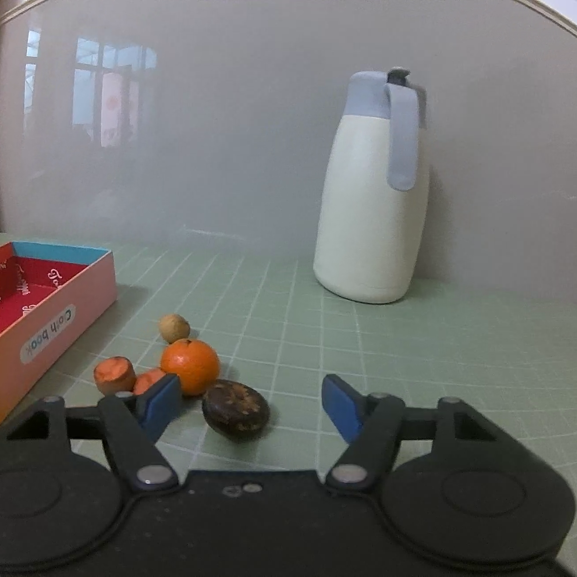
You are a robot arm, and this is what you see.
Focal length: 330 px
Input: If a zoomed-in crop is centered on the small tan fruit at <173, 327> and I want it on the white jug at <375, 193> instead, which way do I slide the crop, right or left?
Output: right
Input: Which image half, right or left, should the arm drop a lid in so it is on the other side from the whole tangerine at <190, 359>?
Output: right
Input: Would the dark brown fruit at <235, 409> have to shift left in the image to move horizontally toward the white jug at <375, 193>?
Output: no
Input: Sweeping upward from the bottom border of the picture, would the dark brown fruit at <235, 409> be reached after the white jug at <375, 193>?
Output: no
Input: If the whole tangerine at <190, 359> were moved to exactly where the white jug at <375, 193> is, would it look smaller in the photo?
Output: yes
